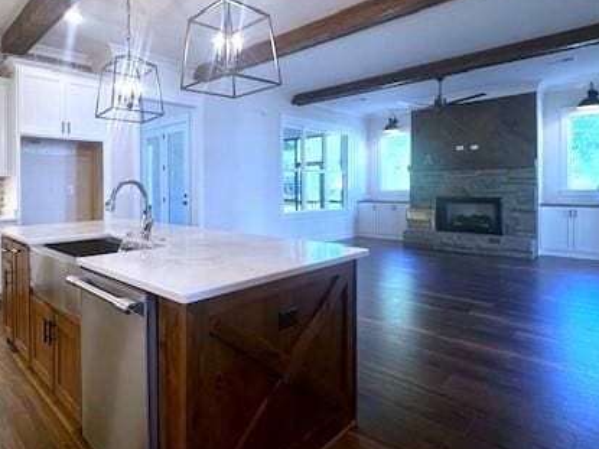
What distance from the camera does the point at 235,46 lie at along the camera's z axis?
6.15 feet

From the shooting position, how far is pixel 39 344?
7.55 ft

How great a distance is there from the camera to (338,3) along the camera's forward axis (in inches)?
142

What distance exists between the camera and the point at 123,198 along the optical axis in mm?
4688

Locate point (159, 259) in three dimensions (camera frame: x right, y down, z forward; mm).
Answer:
(-642, 154, 1775)

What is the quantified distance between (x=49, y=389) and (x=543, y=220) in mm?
7312

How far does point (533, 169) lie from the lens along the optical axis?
271 inches

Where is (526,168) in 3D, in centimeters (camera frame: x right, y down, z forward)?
(354, -94, 693)

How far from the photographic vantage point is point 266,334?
64.9 inches

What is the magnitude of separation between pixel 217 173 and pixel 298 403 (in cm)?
440

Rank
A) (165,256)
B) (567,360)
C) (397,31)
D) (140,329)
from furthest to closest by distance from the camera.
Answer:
(397,31)
(567,360)
(165,256)
(140,329)

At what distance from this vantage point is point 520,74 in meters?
6.35

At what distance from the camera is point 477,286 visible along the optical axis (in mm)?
5089

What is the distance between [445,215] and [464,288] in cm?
306

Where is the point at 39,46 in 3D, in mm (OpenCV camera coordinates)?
(-2956, -2016, 4046)

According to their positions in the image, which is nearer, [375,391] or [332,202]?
[375,391]

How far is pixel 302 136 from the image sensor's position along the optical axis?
7.68 metres

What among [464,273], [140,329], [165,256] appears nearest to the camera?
[140,329]

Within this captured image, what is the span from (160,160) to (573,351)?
5.68m

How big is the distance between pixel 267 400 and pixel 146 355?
1.77 feet

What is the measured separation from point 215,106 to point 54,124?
2369 millimetres

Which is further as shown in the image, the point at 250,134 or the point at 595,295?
the point at 250,134

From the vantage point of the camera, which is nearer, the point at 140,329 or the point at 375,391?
the point at 140,329
